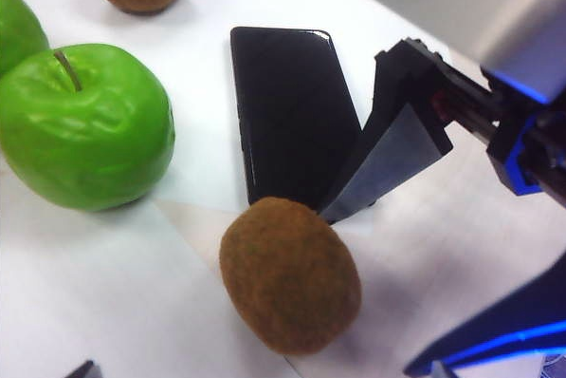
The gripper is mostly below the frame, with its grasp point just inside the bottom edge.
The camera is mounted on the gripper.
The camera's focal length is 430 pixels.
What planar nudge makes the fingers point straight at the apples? 85 millimetres left, 17 millimetres up
